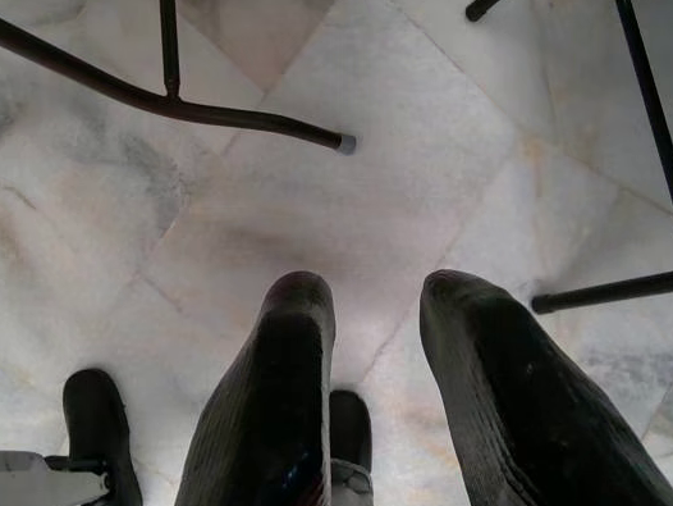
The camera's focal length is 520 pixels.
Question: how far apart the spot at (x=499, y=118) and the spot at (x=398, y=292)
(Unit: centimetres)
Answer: 27.5

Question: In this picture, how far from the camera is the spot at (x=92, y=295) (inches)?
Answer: 26.4

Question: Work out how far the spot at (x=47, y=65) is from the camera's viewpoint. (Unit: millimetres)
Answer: 455

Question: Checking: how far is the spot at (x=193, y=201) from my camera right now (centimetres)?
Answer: 68.9

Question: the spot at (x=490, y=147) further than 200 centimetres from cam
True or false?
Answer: False

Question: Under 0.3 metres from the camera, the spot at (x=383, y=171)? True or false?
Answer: False

